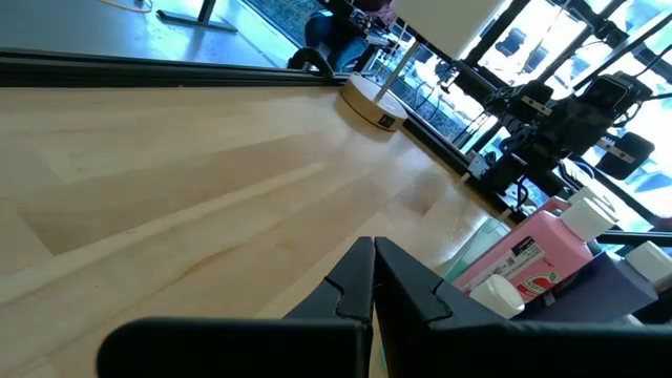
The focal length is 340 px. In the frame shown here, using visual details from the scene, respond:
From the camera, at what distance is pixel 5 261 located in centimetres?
16.9

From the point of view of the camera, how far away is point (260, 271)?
252 millimetres

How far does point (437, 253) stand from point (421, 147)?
32.8 cm

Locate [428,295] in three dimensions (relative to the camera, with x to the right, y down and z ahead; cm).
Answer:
(1.8, 2.0, 6.7)

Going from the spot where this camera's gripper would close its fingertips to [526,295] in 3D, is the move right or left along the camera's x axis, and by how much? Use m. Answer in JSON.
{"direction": "right", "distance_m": 0.142}

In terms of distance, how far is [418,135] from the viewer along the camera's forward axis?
2.397ft

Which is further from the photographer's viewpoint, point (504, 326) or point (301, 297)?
point (301, 297)

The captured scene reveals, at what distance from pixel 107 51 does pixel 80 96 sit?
6.283 ft

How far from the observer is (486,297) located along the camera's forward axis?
215 mm

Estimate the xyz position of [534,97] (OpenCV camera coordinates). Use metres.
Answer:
(0.309, -0.150, 0.532)

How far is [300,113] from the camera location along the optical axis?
0.489m

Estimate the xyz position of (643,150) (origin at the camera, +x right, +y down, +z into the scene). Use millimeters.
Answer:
(403, -55, 445)

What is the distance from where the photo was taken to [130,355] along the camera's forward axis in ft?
0.117

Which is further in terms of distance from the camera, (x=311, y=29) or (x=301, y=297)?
(x=311, y=29)

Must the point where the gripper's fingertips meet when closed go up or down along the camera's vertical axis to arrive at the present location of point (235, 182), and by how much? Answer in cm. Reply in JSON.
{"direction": "up", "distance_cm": 2.8}

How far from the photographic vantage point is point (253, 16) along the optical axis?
3.643 metres

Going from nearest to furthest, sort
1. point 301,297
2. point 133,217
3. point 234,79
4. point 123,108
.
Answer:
point 133,217 < point 301,297 < point 123,108 < point 234,79

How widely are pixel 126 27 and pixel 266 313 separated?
2446 millimetres

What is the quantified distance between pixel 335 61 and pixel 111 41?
141.4cm

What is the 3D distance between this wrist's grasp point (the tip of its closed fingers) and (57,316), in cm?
16.4

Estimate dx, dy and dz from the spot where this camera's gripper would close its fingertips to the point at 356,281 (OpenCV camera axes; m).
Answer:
(-0.006, 0.000, -0.036)

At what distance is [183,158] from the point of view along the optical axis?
0.292 metres

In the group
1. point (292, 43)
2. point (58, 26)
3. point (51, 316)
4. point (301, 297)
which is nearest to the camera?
point (51, 316)

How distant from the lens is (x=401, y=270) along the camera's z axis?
0.080 m

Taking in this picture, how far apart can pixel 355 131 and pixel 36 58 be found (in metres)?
0.395

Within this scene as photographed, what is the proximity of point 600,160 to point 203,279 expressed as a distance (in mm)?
538

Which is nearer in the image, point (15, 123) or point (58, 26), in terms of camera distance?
point (15, 123)
